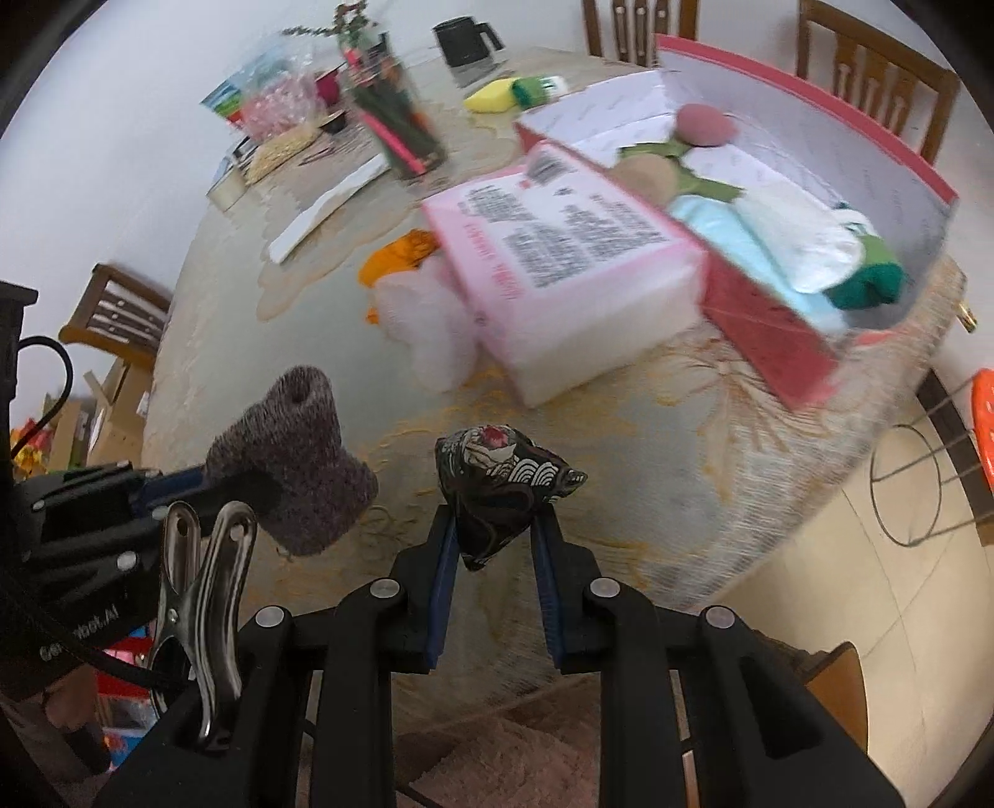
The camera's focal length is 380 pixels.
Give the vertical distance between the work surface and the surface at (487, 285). 5.8 centimeters
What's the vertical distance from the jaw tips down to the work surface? 3.9 centimeters
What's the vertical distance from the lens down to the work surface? 16.7 centimeters
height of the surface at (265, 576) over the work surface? 0.0 centimeters
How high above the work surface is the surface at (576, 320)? 5.0 centimeters
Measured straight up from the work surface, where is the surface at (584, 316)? 5.0 centimeters
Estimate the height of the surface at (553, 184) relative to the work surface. 5.2 centimeters
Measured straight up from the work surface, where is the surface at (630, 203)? 5.4 centimeters
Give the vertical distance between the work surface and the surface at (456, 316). 5.5 centimeters
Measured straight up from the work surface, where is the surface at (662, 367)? 0.0 centimeters
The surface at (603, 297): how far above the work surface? 5.4 centimeters
